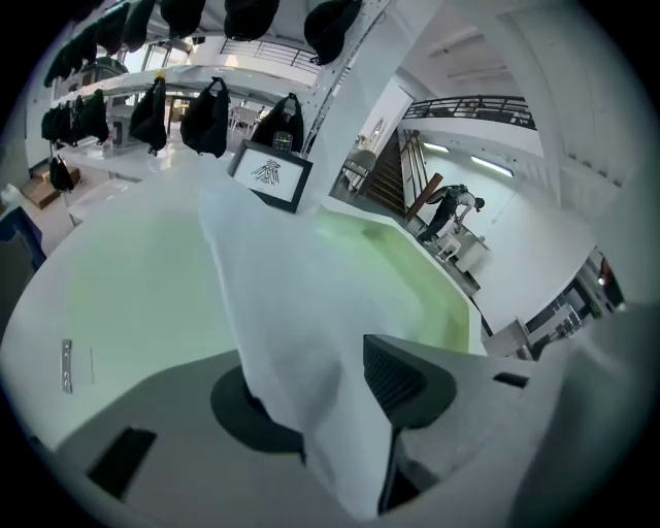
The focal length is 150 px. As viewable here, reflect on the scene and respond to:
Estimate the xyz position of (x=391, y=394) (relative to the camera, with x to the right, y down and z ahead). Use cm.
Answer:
(3.1, 7.0, 6.4)

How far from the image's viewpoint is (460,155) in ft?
9.827

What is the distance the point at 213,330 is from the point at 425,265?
35.0cm

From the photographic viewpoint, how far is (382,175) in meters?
3.117

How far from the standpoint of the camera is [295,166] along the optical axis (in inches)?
10.89

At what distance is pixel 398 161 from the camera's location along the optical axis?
11.586ft

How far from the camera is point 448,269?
2296 mm

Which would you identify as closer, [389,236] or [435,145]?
[389,236]

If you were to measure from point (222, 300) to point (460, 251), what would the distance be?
161.03 inches

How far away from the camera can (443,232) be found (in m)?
3.117

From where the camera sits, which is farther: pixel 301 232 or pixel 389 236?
pixel 389 236

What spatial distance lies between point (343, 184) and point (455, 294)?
10.297 feet

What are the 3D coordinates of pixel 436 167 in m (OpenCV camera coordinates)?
(3.053, -2.775, 3.644)

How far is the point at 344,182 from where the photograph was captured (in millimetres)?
3088

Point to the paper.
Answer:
(279, 300)

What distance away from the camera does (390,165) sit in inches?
130.23

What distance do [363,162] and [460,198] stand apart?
1.727 metres

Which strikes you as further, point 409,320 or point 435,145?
point 435,145
